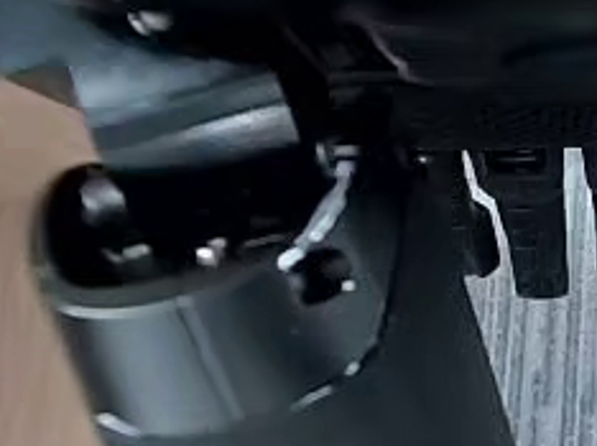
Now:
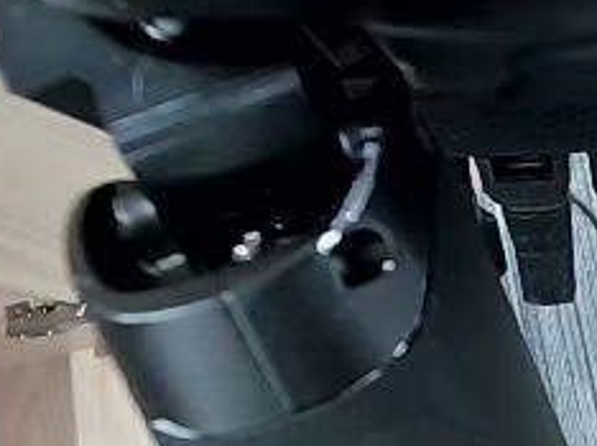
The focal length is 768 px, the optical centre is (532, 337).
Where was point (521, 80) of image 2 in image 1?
on the gripper
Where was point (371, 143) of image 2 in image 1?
on the gripper
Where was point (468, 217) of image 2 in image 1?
on the gripper
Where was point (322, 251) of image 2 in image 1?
moved
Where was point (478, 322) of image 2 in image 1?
on the gripper
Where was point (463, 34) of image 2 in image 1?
on the gripper
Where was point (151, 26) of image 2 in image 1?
on the gripper
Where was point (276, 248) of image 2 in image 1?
on the gripper
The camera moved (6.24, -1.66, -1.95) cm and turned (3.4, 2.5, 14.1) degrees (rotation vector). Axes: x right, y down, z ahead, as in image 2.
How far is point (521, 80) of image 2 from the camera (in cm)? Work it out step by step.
Same point in image 1: it moves with the camera, so can't triangulate
Depth ≈ 6.2 cm
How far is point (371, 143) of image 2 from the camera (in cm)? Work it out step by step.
Same point in image 1: it moves with the camera, so can't triangulate
Depth ≈ 6.4 cm
